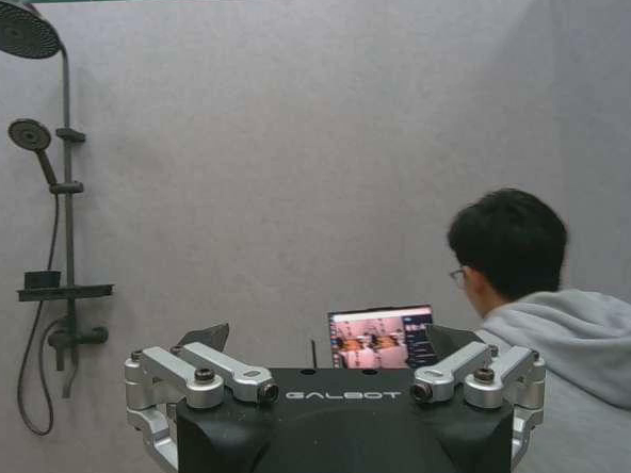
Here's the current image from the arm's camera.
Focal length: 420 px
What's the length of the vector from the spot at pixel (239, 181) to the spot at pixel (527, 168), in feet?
3.5

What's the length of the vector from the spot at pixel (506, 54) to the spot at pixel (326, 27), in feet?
2.2

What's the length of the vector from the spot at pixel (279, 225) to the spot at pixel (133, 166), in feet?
1.9

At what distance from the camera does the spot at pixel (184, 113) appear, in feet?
5.0

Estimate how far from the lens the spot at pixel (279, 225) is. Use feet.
5.0

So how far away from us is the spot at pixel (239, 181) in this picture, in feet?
5.0

